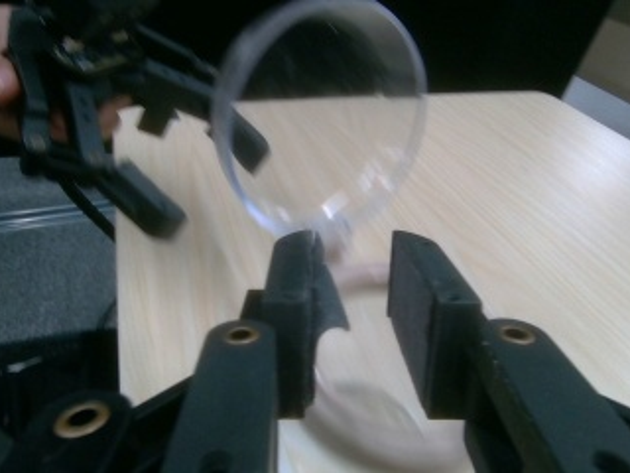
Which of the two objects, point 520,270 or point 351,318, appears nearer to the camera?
point 351,318

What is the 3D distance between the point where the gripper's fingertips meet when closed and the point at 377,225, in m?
0.230

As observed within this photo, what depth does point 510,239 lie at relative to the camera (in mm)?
340

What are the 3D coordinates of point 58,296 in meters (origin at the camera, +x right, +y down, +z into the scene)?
(-0.669, 0.156, 1.103)

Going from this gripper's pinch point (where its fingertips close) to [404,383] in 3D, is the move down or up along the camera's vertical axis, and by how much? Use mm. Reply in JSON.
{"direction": "down", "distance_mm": 74}

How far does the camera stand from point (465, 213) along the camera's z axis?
360mm

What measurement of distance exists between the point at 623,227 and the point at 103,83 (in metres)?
0.409

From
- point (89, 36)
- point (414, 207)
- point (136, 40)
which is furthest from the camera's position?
point (414, 207)

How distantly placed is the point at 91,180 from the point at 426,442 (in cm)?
20.4

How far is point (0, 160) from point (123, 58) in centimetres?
165.5

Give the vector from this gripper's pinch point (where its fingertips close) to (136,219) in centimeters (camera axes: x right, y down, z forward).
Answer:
(-9.1, -1.4, 8.7)

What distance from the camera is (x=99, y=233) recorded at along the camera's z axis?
1.284 meters

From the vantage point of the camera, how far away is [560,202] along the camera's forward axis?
1.271 feet

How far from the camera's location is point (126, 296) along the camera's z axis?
0.263 metres

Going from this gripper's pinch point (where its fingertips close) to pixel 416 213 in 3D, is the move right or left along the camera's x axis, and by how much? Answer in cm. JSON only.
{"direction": "right", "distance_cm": 7.5}

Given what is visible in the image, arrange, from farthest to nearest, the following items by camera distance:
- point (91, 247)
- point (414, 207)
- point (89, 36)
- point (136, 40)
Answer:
point (91, 247) → point (414, 207) → point (136, 40) → point (89, 36)

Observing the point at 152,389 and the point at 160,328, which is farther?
the point at 160,328

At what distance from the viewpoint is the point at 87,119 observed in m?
0.204

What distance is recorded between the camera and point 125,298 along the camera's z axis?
0.861 ft

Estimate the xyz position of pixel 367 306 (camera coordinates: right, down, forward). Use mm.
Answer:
(33, 45, 275)

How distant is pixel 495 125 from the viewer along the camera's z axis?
0.499m

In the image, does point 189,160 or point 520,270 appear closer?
point 520,270

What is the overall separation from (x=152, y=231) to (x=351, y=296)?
0.441 ft

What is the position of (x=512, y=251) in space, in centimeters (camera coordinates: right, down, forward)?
(15.2, 1.1, 32.9)

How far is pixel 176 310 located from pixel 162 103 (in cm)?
12.4

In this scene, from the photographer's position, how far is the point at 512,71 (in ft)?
3.478

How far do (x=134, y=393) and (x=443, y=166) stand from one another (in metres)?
0.329
